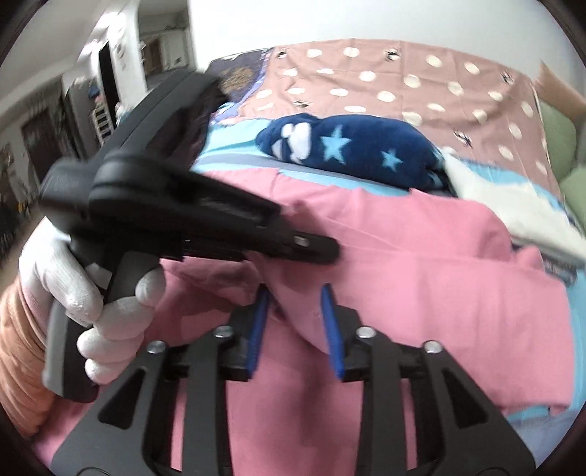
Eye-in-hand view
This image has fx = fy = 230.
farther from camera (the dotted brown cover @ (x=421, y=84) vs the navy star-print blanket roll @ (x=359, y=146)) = the dotted brown cover
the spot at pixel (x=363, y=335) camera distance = 7.4 cm
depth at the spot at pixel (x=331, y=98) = 75.7 cm
